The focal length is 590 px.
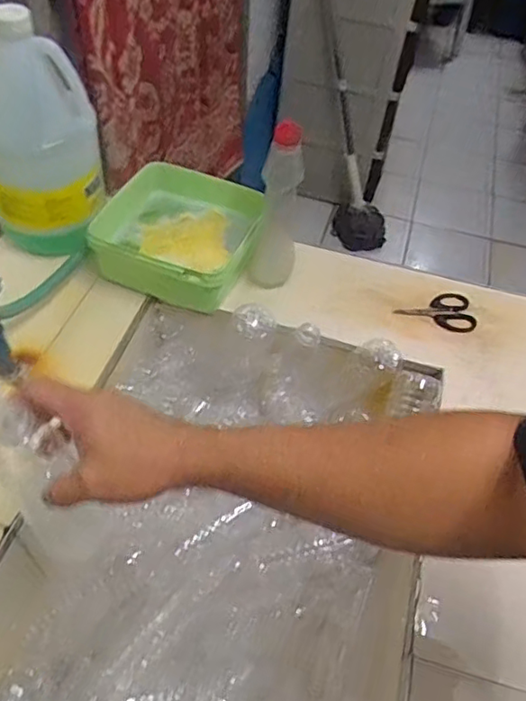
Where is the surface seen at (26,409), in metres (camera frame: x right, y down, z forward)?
(-0.171, 0.043, 0.423)

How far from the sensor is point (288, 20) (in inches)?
71.41

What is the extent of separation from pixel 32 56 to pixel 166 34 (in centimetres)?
49.6

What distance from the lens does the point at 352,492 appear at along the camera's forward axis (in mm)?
382

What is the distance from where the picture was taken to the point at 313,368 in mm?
723

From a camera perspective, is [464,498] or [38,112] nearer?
[464,498]

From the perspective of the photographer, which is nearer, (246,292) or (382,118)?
(246,292)

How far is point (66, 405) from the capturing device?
0.415 meters

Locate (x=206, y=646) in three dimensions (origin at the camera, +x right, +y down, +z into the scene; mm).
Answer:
(-60, 315, 617)

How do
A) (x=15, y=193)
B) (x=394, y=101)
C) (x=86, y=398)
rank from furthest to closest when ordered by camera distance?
(x=394, y=101) > (x=15, y=193) > (x=86, y=398)

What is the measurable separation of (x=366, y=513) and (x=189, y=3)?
107.2cm

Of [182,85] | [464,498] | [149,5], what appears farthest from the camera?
[182,85]

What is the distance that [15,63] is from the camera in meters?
0.630

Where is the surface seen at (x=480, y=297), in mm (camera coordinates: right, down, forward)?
(302, -73, 819)

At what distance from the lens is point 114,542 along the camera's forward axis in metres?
0.635

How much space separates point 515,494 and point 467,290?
0.519 metres

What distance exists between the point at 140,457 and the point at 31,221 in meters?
0.479

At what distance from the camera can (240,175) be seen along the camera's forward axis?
1.799 meters

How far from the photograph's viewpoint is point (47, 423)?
1.485 feet

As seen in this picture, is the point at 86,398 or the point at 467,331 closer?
the point at 86,398

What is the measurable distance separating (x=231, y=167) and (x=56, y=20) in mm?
931

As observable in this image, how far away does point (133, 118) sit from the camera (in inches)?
40.24

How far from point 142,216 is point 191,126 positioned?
1.964 ft
